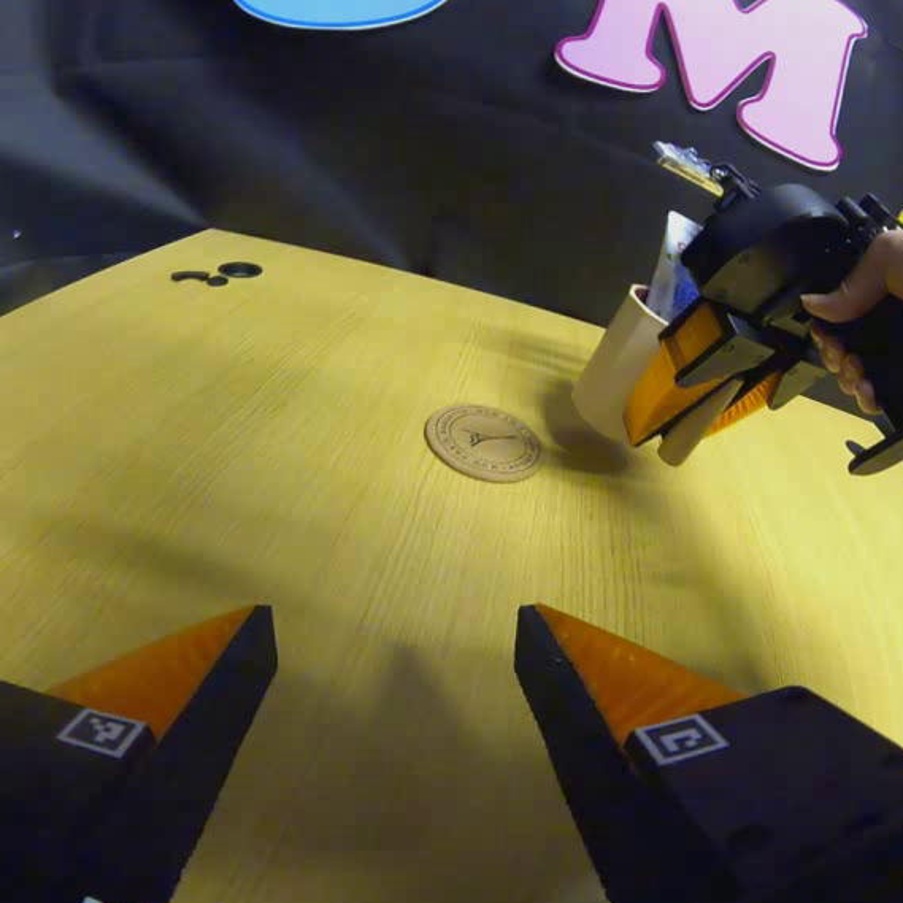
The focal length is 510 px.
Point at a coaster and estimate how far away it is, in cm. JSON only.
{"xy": [480, 438], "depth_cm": 35.2}
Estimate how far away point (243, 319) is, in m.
0.448
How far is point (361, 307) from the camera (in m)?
0.522
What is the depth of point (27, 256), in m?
0.559
